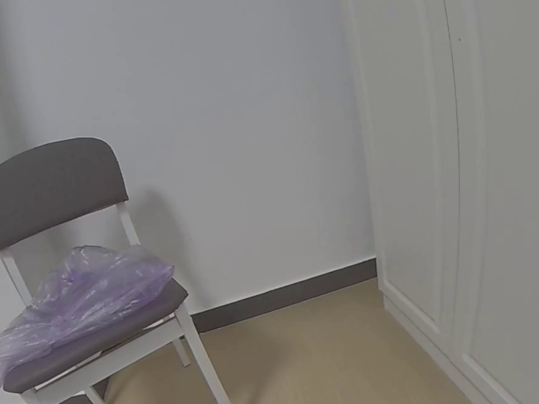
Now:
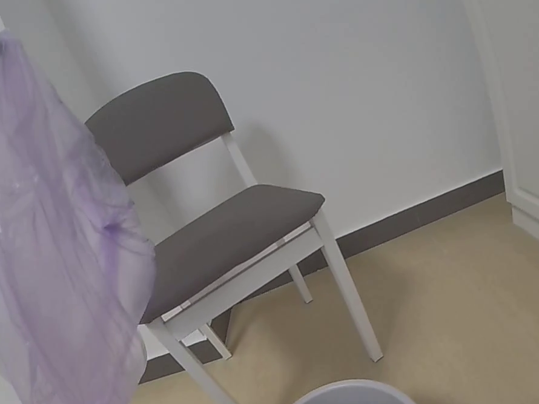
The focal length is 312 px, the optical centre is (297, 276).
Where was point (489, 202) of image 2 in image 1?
[364, 285]
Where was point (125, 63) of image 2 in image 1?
[41, 110]
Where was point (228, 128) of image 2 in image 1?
[123, 198]
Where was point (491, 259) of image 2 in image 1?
[356, 342]
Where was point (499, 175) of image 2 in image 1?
[373, 263]
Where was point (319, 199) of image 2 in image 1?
[183, 293]
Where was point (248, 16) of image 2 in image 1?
[162, 87]
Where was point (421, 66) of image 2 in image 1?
[317, 157]
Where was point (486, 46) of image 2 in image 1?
[371, 153]
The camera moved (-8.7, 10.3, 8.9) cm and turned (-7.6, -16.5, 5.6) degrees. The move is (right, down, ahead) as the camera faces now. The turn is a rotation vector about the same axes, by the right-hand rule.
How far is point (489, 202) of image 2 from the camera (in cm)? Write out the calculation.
Same point in image 1: (364, 285)
Lens distortion: too large to triangulate
Depth ≈ 105.7 cm
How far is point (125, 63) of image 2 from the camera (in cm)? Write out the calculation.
Same point in image 1: (41, 110)
Lens distortion: too large to triangulate
Depth ≈ 77.6 cm
